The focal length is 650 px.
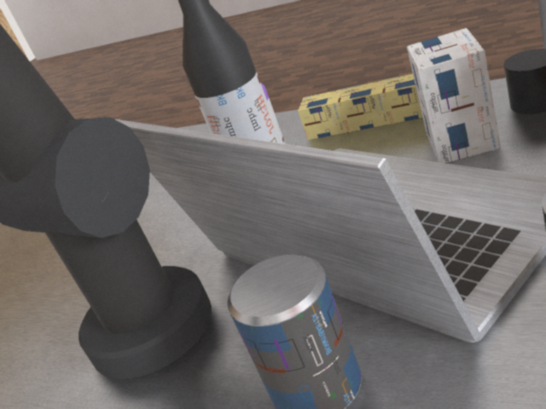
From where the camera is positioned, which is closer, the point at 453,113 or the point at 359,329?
the point at 359,329

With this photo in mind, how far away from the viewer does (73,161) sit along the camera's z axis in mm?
498

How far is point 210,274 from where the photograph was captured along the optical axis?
27.46 inches

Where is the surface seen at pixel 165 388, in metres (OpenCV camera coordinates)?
(-0.096, 0.163, 0.572)

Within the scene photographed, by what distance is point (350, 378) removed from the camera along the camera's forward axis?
1.578 feet

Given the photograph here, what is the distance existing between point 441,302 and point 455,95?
0.295m

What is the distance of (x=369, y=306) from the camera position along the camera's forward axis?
57.0 centimetres

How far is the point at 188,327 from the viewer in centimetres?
59.5

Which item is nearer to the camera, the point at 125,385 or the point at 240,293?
the point at 240,293

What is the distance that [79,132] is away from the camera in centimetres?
50.2

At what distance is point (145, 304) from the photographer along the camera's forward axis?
59.0 cm

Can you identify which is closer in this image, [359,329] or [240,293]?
[240,293]

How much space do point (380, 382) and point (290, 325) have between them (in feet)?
0.366

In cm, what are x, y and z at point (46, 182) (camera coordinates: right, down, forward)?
(-17.2, -1.7, 49.1)

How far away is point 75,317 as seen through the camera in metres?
0.714

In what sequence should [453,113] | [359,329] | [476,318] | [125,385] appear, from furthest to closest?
[453,113] → [125,385] → [359,329] → [476,318]

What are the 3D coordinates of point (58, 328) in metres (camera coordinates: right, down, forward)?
(-0.235, 0.136, 0.706)

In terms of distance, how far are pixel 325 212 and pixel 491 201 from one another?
0.765 feet

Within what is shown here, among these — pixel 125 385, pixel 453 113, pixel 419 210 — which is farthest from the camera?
pixel 453 113

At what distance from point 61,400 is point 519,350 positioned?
0.407 metres

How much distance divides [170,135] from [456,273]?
0.270 m

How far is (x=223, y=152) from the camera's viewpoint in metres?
0.491

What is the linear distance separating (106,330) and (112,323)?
0.022 metres
